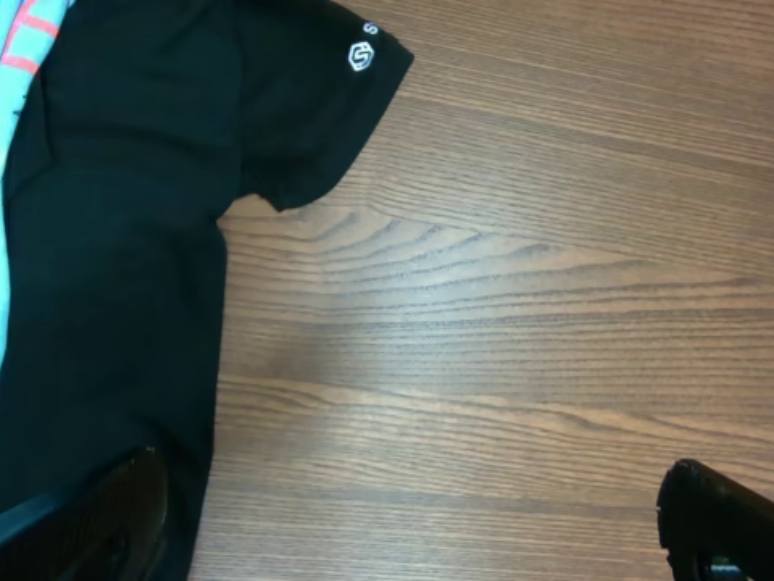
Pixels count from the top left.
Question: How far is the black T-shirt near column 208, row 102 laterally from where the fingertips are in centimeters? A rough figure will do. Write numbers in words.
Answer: Left by thirteen centimetres

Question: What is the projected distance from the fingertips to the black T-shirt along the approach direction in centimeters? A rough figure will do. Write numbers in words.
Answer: Twenty-eight centimetres

